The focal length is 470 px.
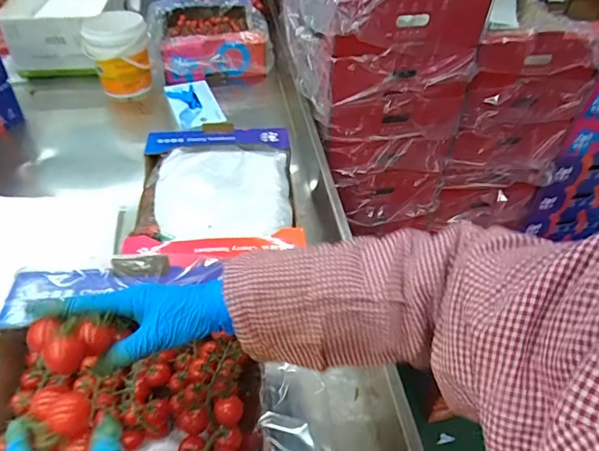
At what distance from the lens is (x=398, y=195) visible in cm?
111.7

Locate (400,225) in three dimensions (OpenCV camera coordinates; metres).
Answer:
(0.240, 0.000, 1.117)

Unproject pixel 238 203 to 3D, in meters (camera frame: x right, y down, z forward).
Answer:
(-0.107, -0.038, 0.806)

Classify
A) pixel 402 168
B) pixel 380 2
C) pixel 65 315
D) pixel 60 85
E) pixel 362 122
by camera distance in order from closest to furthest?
pixel 65 315 → pixel 380 2 → pixel 362 122 → pixel 402 168 → pixel 60 85

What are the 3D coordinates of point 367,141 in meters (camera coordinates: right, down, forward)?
(0.137, -0.169, 0.954)

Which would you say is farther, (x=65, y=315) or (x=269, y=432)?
(x=269, y=432)

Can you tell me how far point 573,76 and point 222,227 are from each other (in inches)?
30.30

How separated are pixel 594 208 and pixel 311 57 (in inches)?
34.02

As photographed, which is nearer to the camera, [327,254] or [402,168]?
[327,254]

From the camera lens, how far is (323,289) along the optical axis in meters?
0.38

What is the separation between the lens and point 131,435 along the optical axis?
1.529 ft

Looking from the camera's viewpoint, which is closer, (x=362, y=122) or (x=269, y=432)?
(x=269, y=432)

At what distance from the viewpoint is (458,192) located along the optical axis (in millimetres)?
1145

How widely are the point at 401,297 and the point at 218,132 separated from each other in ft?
2.12

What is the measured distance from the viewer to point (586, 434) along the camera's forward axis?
208 mm

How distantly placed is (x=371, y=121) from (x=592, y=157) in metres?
0.60

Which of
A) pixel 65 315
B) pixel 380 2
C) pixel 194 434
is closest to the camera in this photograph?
pixel 65 315

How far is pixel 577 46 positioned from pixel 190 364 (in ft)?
3.14

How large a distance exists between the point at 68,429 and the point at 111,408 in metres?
0.17

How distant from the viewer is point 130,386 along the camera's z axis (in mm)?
472

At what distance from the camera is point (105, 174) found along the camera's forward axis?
1077mm

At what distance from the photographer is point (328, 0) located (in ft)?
2.67

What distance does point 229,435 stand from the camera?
424 mm
